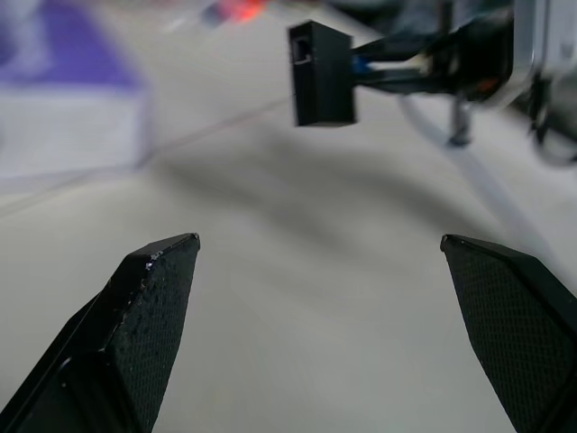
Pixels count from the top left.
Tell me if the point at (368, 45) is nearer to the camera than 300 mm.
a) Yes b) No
a)
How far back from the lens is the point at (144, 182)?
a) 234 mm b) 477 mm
a)
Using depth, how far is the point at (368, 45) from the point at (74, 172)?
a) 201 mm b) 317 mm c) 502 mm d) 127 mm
a)
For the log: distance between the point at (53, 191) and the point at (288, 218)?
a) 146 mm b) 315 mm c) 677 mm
a)
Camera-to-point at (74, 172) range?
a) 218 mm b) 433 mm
a)
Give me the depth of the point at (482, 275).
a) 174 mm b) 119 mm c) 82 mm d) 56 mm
c)
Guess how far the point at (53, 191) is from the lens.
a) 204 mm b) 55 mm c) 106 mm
a)
